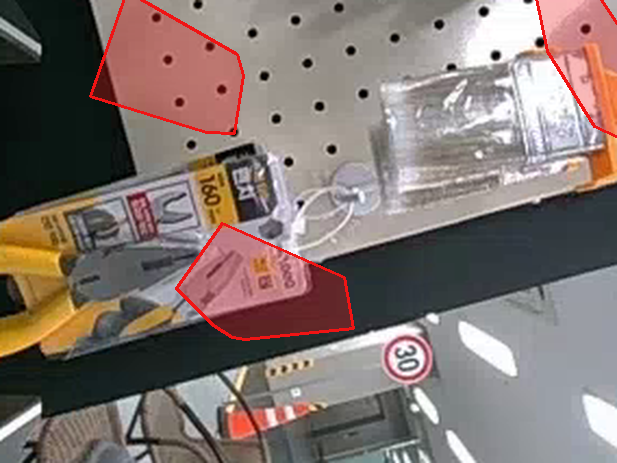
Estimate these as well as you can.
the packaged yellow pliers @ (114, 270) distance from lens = 8.4 in
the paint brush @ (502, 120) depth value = 8.5 in
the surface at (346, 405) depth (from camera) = 196.8 in
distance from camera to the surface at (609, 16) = 12.3 in
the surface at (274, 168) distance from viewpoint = 9.3 in
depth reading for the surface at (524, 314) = 144.4 in
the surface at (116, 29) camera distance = 11.8 in
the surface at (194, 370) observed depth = 13.1 in
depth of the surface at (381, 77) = 12.1 in
